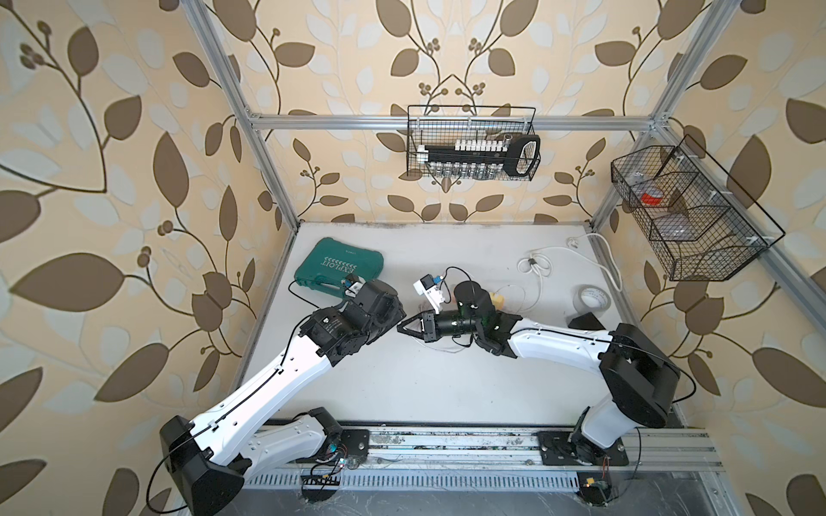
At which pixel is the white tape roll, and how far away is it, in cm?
(587, 298), 100.8 cm
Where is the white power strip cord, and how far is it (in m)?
(594, 246), 1.181 m
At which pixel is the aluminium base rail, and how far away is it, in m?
(396, 459), 0.739 m
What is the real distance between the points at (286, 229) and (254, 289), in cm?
32.2
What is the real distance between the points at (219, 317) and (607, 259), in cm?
127.4
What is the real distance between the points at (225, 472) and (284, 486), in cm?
39.0
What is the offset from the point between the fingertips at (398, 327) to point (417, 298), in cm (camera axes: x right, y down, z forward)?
4.7, -7.3, -2.1
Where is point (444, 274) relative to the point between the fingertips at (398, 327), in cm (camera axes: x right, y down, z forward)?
10.7, -12.8, -3.7
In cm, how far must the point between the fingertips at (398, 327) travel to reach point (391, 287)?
18.7
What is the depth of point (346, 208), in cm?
120.8
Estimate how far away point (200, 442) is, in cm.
39.7
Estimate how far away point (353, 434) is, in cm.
76.6
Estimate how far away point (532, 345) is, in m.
0.569
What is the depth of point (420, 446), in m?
0.764
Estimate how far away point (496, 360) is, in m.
0.866
